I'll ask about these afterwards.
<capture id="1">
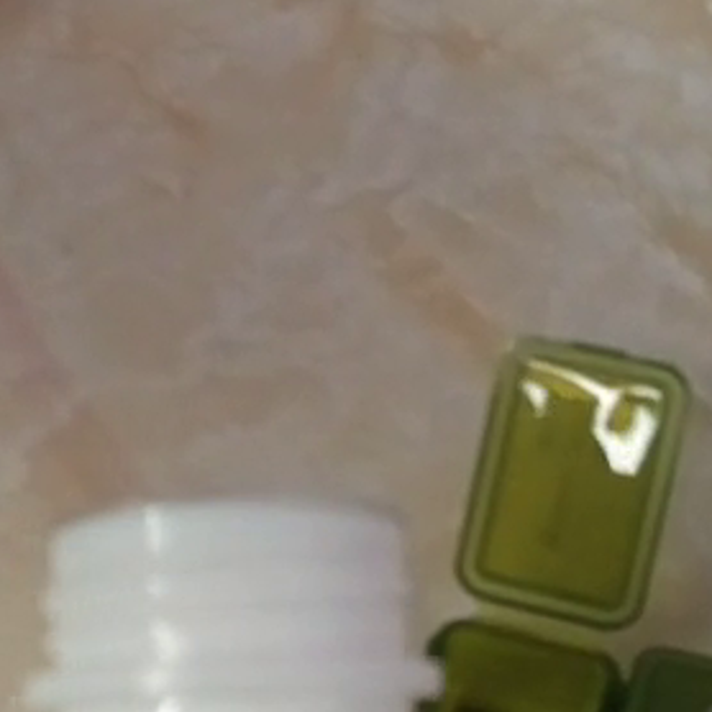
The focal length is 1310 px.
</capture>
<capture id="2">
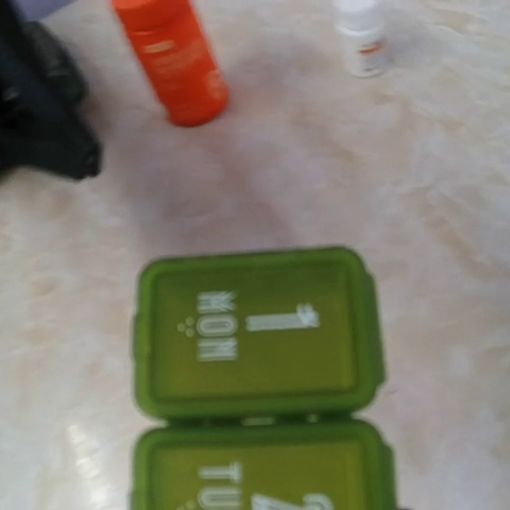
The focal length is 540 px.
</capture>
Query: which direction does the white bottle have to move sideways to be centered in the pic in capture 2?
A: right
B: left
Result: B
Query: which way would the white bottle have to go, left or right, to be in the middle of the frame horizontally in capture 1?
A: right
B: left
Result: A
